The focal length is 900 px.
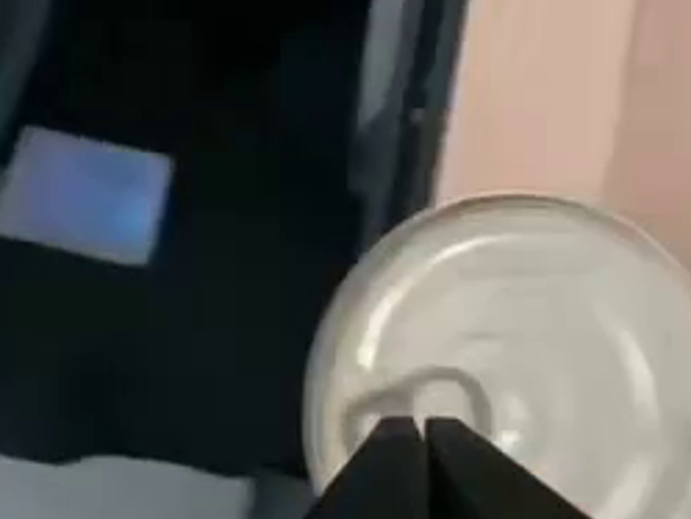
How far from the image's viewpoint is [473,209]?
0.597 ft

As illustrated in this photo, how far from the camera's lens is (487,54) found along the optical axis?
0.776ft

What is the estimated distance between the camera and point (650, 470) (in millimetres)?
154

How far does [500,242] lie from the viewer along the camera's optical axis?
0.177 meters

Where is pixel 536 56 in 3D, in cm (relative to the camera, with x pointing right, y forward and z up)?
(4.8, 22.8, 5.0)

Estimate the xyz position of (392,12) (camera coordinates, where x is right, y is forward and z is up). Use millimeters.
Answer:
(13, 258, 69)

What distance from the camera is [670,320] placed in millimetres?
158

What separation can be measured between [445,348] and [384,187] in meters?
0.079

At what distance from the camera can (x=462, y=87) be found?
0.238 m

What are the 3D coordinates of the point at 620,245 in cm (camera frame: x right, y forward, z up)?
(5.0, 16.4, 0.2)

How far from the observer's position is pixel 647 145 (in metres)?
0.207

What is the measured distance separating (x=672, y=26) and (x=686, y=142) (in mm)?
28

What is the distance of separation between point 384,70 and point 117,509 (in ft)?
3.421

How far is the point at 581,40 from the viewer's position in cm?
22.2

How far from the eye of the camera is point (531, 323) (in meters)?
0.170
